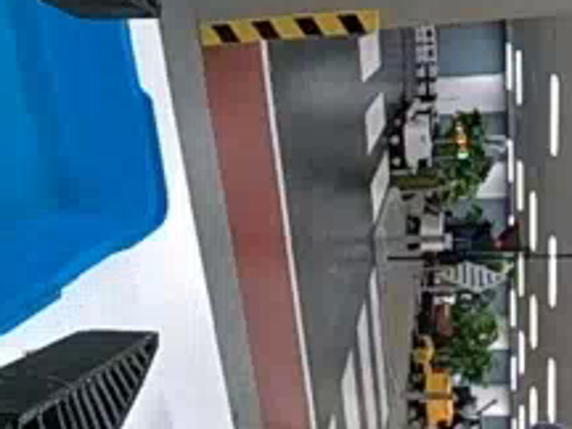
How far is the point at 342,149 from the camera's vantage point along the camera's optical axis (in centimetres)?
571.2

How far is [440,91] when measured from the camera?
38.331 feet

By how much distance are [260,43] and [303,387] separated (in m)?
2.36

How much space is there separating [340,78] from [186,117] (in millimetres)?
3507

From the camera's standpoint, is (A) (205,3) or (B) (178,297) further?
(A) (205,3)

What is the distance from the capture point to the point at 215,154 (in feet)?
9.06

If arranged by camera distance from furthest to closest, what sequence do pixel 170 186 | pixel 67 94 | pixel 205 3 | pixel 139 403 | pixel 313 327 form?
pixel 313 327, pixel 205 3, pixel 170 186, pixel 139 403, pixel 67 94

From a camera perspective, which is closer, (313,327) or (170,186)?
(170,186)

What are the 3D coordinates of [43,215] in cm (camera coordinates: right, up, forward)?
(-20.2, 0.0, 51.7)

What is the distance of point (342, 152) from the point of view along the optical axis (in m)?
5.71

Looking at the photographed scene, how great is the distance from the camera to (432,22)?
223.4 cm

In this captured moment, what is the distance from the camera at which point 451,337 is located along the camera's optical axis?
11487 mm

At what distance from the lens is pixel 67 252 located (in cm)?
46.1

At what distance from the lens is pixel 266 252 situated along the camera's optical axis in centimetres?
357.3

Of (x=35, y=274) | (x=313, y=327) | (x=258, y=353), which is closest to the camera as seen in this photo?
(x=35, y=274)

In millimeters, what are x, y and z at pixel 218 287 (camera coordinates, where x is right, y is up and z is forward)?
(-298, -331, 2741)

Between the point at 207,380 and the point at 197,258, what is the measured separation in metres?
0.17

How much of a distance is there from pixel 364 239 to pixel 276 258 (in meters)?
3.20

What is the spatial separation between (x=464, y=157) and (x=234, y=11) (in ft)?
25.33

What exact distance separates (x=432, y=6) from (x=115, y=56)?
1.99 m

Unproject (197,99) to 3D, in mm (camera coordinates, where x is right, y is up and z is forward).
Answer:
(-380, 510, 2565)

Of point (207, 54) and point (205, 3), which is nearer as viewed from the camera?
point (205, 3)

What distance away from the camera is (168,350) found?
0.71m
